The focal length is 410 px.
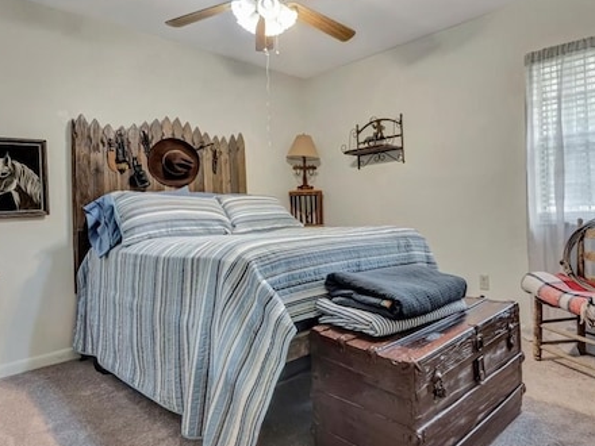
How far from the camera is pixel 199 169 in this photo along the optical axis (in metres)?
3.54

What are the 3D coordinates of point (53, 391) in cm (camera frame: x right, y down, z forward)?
(-135, 94, 240)

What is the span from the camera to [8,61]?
9.02 ft

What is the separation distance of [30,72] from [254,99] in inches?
70.3

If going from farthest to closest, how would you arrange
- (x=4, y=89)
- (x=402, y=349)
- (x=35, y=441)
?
(x=4, y=89), (x=35, y=441), (x=402, y=349)

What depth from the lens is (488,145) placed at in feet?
9.72

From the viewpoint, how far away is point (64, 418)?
6.79 feet

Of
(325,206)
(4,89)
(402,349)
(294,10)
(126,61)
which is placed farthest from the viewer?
(325,206)

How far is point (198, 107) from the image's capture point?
3.60 meters

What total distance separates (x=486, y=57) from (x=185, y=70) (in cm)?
240

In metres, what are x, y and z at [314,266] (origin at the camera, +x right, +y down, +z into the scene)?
(0.08, 0.19, 1.72)

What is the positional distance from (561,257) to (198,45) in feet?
10.7

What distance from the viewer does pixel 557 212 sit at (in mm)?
2571

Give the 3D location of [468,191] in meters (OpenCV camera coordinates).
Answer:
(1.35, -0.25, 3.11)

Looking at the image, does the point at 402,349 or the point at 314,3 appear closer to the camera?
the point at 402,349

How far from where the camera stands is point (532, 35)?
107 inches

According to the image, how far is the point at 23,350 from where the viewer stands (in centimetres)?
276

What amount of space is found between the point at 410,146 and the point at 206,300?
2492 millimetres

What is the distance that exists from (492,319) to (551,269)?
139 centimetres

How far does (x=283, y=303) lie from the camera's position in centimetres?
153

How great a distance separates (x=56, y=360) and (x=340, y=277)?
2.25 m

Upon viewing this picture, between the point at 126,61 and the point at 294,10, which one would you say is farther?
the point at 126,61

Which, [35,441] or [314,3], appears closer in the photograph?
[35,441]
